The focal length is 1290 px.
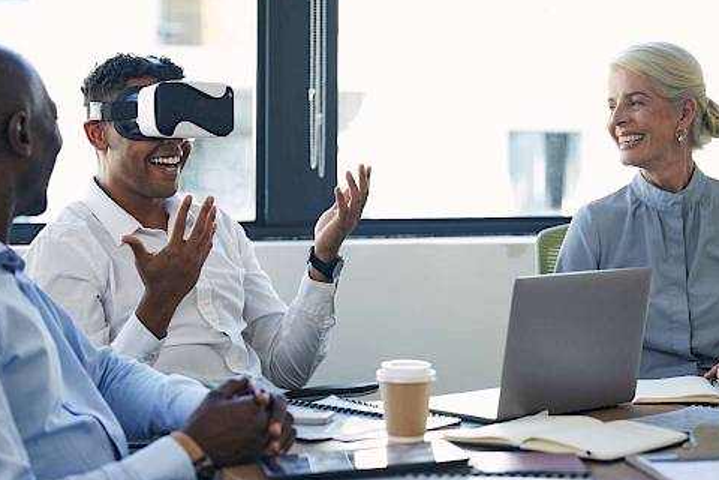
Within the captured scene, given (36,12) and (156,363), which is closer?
(156,363)

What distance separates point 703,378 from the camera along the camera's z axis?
2.47m

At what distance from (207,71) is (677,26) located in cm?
147

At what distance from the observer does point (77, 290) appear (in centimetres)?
249

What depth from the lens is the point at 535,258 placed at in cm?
328

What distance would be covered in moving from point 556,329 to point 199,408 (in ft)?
2.05

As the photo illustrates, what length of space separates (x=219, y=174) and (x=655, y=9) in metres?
1.44

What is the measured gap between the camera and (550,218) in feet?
12.6

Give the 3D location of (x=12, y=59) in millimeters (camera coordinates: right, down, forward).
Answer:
(-458, -238, 1706)

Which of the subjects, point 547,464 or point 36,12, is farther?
point 36,12

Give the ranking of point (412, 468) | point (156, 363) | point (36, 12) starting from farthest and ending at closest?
point (36, 12), point (156, 363), point (412, 468)

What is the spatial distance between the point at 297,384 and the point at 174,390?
79 centimetres

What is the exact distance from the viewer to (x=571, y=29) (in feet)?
12.7

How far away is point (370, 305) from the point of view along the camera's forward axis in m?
3.47

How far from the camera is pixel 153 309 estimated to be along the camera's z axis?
7.67 ft

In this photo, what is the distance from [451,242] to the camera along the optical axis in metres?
3.58

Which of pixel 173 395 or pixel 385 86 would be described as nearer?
pixel 173 395

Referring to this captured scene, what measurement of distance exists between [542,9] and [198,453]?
2.48m

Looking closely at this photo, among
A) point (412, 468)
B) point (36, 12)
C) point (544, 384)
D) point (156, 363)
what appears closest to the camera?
point (412, 468)

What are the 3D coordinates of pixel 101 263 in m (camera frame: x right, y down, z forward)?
(-0.51, 0.05, 2.54)

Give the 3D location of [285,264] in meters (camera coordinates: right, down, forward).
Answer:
(-0.19, 0.06, 3.37)

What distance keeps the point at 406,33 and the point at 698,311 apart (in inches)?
51.3

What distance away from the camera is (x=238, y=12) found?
3523 mm
